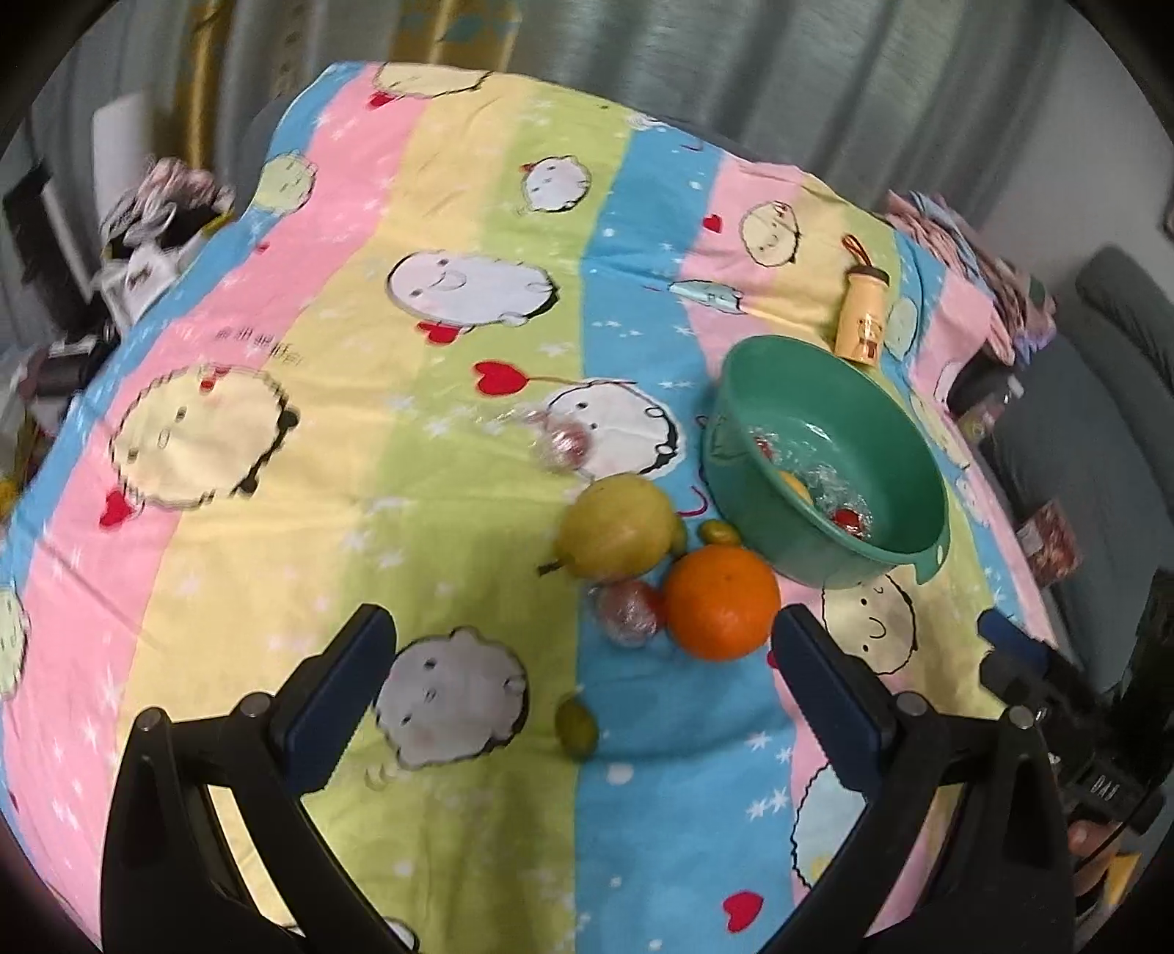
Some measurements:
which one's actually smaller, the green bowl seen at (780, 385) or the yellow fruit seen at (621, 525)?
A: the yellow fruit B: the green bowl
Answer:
A
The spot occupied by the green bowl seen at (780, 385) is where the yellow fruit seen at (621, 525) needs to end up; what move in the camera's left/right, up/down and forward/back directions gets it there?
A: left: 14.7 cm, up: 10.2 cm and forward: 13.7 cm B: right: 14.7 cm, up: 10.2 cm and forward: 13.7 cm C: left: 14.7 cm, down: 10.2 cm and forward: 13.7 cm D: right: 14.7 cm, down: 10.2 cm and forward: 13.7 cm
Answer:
B
